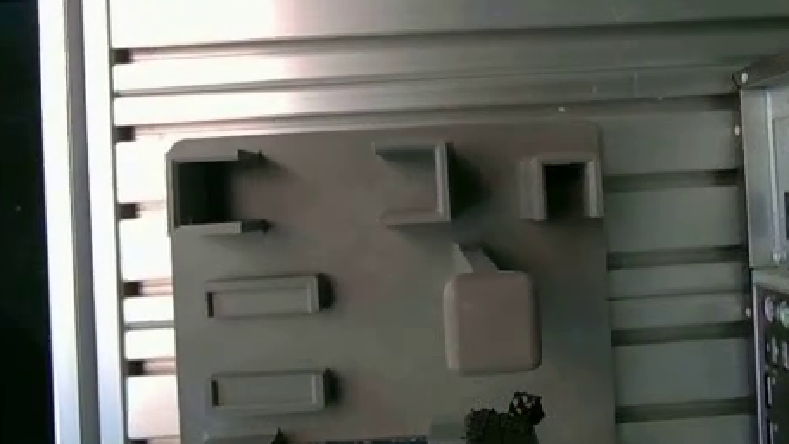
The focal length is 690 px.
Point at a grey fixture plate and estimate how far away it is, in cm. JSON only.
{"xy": [315, 241], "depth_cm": 34.1}
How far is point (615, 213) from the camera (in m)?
0.353
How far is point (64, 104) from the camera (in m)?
0.346
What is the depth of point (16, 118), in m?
1.150
